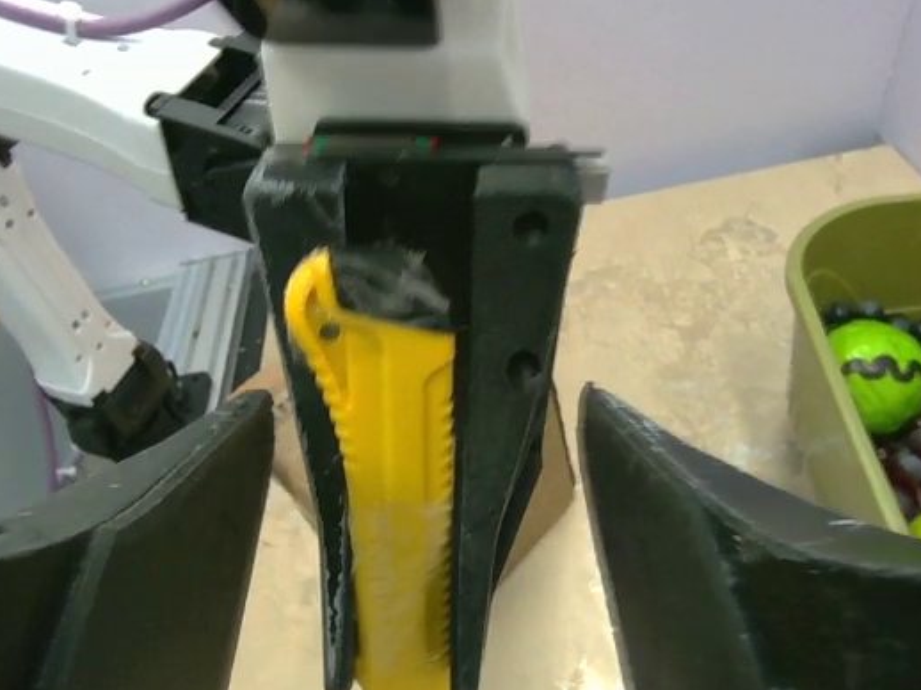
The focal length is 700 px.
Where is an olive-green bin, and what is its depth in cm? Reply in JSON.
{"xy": [907, 253], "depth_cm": 48.8}
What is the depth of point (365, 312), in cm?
13.4
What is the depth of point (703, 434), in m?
0.56
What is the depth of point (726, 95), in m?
0.74
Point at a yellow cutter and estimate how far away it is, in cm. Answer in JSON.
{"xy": [383, 370], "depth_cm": 13.8}
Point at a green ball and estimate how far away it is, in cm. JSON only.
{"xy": [884, 361], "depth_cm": 45.0}
